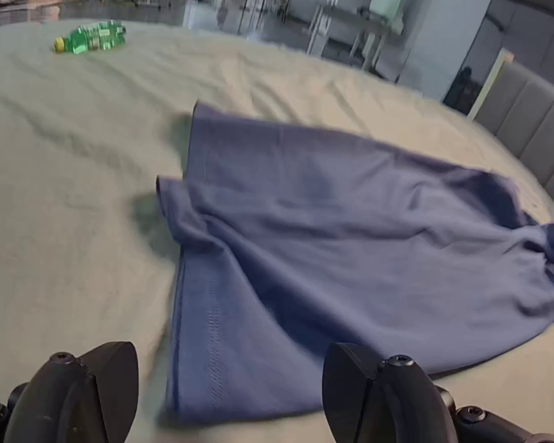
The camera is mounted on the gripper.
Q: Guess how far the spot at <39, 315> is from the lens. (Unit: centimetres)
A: 11.7
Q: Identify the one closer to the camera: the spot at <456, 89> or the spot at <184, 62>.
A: spot at <184, 62>
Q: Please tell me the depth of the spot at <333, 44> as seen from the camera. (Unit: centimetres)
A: 469.7
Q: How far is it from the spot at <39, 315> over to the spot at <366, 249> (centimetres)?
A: 23.8
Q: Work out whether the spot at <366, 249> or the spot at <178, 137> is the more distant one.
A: spot at <178, 137>
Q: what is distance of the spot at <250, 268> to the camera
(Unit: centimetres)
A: 18.3
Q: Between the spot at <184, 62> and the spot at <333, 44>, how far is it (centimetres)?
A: 532.9
